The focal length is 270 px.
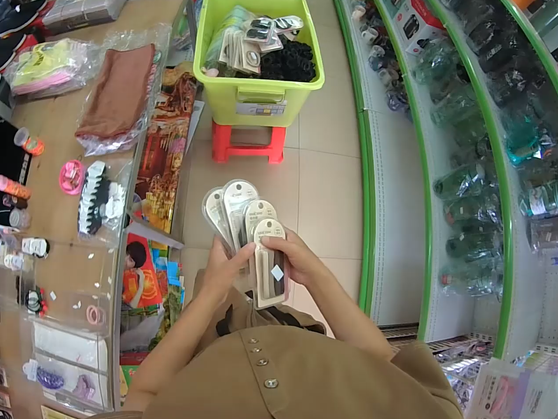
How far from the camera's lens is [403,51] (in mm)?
1139

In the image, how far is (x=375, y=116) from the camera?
4.792ft

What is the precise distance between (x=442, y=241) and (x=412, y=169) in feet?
2.019

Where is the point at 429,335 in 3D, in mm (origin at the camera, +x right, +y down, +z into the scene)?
(611, 471, 857)

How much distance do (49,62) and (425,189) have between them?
1441 mm

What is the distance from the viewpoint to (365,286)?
129.7cm

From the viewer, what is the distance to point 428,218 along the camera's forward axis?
0.977 meters

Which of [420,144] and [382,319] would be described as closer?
[420,144]

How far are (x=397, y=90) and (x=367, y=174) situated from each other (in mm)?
586

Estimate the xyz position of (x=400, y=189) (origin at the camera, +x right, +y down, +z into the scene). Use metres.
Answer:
(0.681, -0.117, 1.391)

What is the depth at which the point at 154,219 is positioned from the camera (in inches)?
43.07

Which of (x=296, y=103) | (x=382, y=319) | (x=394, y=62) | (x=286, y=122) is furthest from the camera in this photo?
(x=394, y=62)

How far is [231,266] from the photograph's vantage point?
402 millimetres

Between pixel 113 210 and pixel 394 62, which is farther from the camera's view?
pixel 394 62

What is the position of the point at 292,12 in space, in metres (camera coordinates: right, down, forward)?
(0.100, -0.853, 0.946)

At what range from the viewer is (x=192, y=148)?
1378 mm

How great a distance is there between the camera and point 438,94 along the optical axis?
1057 millimetres

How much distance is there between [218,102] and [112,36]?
445mm

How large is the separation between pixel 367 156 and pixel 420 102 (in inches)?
18.14

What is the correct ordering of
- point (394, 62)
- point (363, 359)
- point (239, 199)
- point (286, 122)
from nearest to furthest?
point (363, 359)
point (239, 199)
point (286, 122)
point (394, 62)

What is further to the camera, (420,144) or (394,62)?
(394,62)

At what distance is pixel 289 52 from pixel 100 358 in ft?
3.275

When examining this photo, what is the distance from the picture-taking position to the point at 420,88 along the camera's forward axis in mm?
1089
